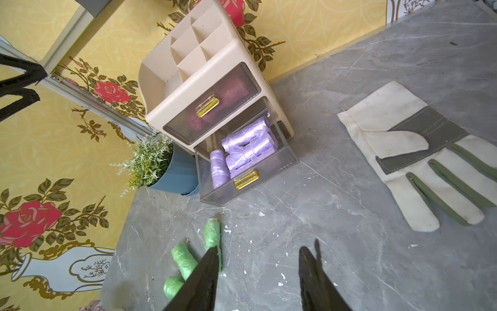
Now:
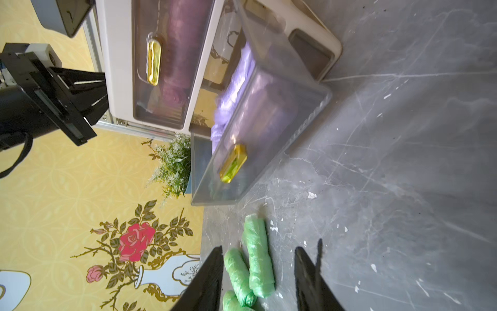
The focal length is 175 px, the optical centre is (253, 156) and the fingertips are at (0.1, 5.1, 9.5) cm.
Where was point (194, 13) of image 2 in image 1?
[241, 95]
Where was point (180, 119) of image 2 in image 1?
[189, 137]
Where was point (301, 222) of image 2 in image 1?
[251, 229]
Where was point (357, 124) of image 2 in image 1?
[294, 184]
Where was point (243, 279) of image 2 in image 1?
[193, 265]
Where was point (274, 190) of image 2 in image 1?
[233, 205]
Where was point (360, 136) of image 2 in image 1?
[294, 191]
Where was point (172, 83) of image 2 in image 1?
[204, 118]
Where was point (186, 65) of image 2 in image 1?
[220, 113]
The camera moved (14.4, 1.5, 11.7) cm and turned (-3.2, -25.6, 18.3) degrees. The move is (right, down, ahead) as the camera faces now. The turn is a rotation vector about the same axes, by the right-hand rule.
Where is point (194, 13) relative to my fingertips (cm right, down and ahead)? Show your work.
Same point in image 1: (241, 95)
Lens distortion: small
Without the rotation = (241, 95) rotated by (3.2, 25.6, -18.3) degrees = (299, 75)
Shift in x = 299 - 194 = 105 px
Pixels from centre = 299 - 253 = 46 px
Depth = (focal length * move right - pixels from centre * move ahead) / shift = (175 * 14.4 - 46 * 11.7) / 105 = (2520 - 538.2) / 105 = 1981.8 / 105 = 18.9 cm
Right of the camera ~ -6.5 cm
Down from the camera ~ -14.4 cm
From the fingertips = (right, down, depth) - fingertips = (-6.5, -14.4, 18.9) - (0.1, 5.1, 9.5) = (-6.6, -19.5, 9.4) cm
Between the fingers? no
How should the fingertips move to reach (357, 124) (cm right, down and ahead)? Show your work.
Same point in image 1: (294, 184)
Lens distortion: small
Without the rotation = (294, 184) rotated by (3.2, 25.6, -18.3) degrees = (399, 147)
Shift in x = 399 - 357 = 42 px
Pixels from centre = 399 - 253 = 146 px
Depth = (focal length * move right - pixels from centre * move ahead) / shift = (175 * 14.4 - 146 * 11.7) / 42 = (2520 - 1708.2) / 42 = 811.8 / 42 = 19.3 cm
Right of the camera ~ 11.4 cm
Down from the camera ~ -3.3 cm
From the fingertips = (right, down, depth) - fingertips = (11.4, -3.3, 19.3) - (0.1, 5.1, 9.5) = (11.3, -8.4, 9.8) cm
Between the fingers? no
